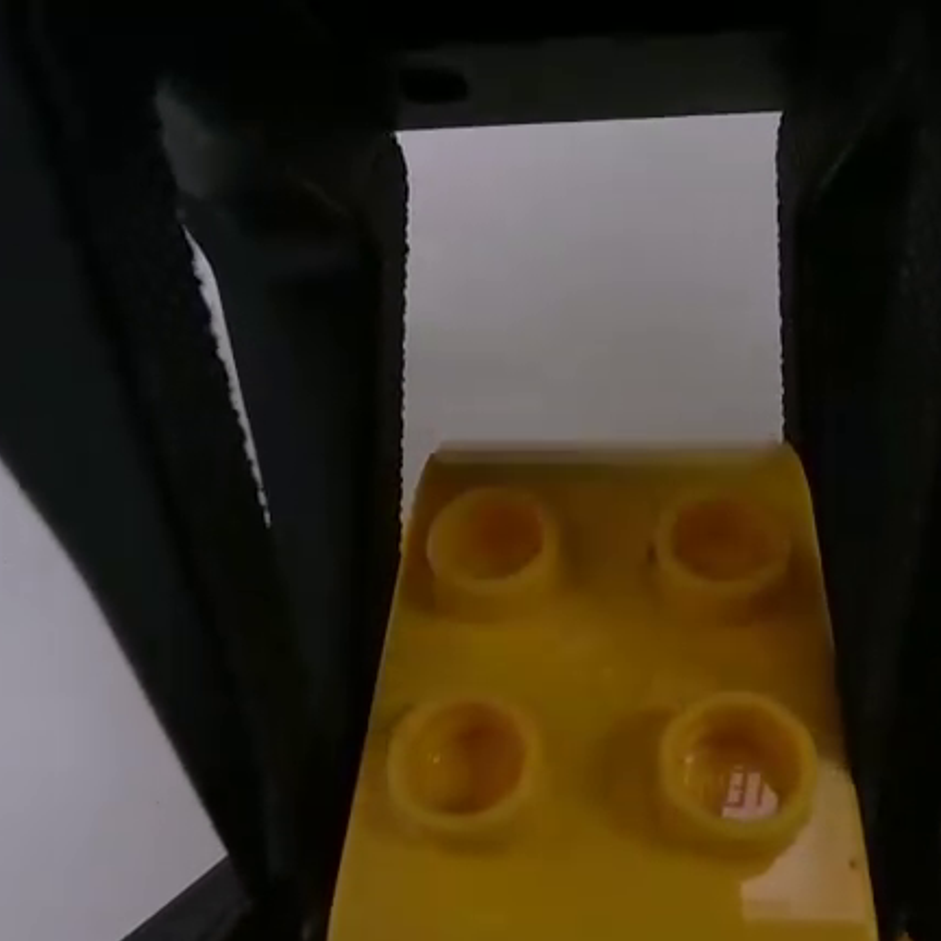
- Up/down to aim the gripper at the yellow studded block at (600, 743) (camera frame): up
